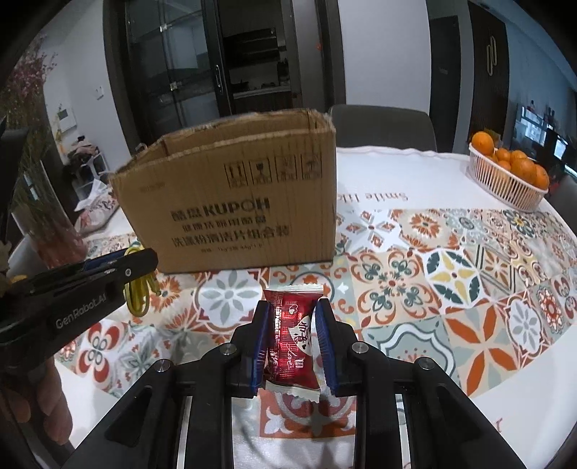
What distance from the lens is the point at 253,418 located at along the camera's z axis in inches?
5.62

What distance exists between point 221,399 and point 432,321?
0.215m

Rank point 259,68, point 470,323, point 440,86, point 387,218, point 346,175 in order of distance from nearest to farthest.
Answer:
point 470,323 → point 387,218 → point 346,175 → point 440,86 → point 259,68

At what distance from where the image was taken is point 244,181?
181 millimetres

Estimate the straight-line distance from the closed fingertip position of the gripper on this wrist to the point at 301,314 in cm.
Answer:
2.2

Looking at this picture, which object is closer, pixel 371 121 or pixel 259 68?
pixel 371 121

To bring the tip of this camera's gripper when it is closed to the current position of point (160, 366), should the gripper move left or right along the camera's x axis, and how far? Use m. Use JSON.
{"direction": "left", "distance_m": 0.046}

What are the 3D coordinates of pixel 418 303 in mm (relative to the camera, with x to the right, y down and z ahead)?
(135, 58, 204)

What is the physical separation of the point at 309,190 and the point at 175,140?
0.235 meters

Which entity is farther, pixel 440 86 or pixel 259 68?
pixel 259 68

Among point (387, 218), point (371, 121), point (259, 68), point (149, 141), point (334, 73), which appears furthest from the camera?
point (259, 68)

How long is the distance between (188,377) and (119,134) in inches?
73.10

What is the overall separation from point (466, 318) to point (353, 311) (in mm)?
134

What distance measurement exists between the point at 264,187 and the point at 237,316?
0.432ft

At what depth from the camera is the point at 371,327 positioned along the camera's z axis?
19.4 centimetres

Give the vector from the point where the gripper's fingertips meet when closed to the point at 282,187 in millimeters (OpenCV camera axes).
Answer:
(-9, -89, 58)

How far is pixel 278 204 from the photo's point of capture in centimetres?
19.9

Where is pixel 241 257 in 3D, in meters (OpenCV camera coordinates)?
(-0.057, 0.010, 0.246)

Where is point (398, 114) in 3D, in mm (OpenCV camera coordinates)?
(328, -410, 535)

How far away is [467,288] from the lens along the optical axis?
204mm

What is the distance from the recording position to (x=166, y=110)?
1.165 m

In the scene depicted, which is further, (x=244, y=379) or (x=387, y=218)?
(x=387, y=218)

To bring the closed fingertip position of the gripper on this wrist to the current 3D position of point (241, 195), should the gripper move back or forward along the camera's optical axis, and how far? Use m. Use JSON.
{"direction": "forward", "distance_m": 0.061}

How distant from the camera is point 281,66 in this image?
2.509 metres

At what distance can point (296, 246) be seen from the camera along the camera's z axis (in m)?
0.238

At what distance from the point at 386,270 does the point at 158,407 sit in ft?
0.817

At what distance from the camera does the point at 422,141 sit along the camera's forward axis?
1.817 feet
